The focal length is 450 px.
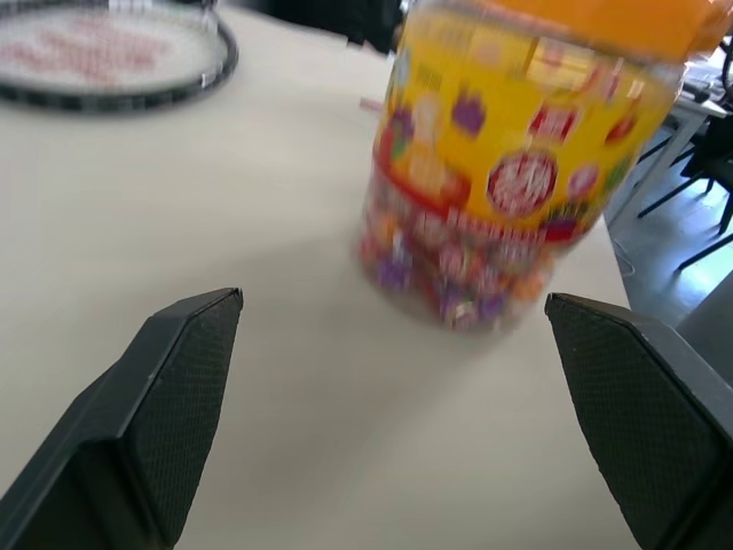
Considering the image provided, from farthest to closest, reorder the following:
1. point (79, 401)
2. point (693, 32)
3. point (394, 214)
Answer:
1. point (394, 214)
2. point (693, 32)
3. point (79, 401)

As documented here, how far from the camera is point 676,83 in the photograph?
17.6cm

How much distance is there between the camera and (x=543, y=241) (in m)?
0.220

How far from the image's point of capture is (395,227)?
254mm

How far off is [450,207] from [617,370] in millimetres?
153

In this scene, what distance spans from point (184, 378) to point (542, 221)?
0.609 feet

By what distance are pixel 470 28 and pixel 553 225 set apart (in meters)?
0.096

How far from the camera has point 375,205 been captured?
268 mm

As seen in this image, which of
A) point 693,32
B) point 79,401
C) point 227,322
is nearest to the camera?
point 79,401

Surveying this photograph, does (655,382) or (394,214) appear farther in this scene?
(394,214)

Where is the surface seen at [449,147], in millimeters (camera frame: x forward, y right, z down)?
(205, 39, -59)

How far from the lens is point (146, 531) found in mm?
63

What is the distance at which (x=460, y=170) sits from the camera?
20.7cm

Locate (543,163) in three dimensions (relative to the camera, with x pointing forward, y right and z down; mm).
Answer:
(192, 77, -49)

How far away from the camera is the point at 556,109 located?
0.178 meters

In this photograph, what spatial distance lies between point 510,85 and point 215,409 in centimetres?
16.3

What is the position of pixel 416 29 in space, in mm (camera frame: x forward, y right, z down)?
(202, 24, -112)

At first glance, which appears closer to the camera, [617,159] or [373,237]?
[617,159]

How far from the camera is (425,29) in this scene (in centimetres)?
19.6

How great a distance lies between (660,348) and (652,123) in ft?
0.526

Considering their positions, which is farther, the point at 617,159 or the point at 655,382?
the point at 617,159

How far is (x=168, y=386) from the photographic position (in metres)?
0.065

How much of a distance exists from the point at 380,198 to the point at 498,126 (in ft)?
0.285
